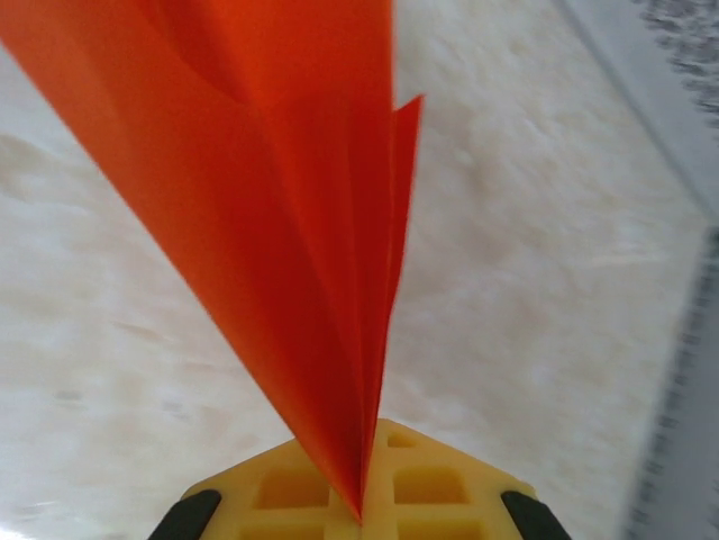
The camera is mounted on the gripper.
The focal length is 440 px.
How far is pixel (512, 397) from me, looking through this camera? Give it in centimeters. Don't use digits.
Thirty-eight centimetres.

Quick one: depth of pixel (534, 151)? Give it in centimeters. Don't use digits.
Forty-one centimetres.

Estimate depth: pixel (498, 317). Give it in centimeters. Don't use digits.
Thirty-seven centimetres.

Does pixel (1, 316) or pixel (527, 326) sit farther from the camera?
Pixel (527, 326).

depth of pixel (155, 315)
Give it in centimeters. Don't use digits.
Twenty-five centimetres.

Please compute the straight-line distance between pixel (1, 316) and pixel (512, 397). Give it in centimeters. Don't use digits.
Thirty-six centimetres.

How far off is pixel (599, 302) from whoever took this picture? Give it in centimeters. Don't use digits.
Forty-four centimetres.

